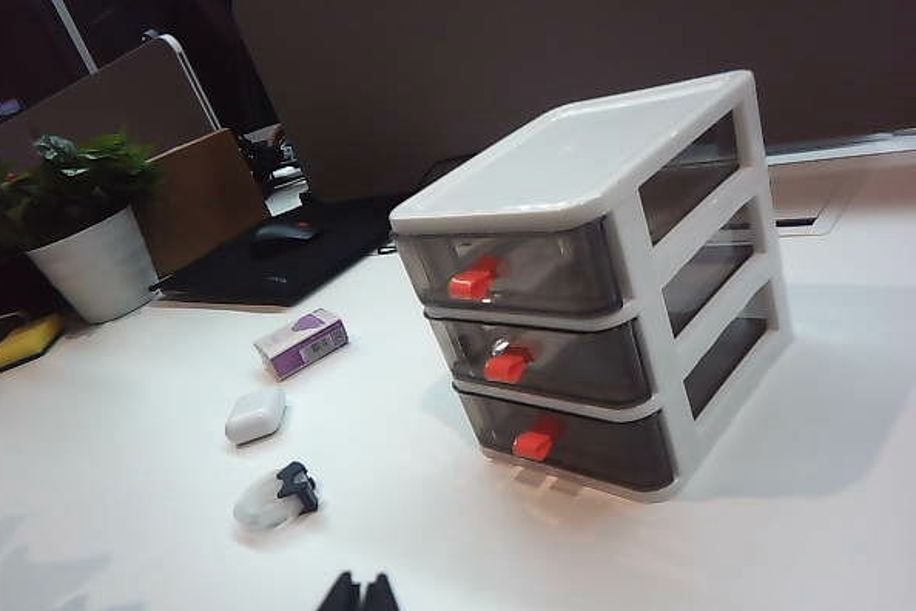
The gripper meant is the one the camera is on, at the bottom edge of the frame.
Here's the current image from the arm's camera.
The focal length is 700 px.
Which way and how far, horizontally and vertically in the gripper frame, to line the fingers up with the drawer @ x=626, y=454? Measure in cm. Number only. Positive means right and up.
+9.8, -14.5

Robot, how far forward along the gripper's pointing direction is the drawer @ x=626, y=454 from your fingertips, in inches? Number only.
7.7

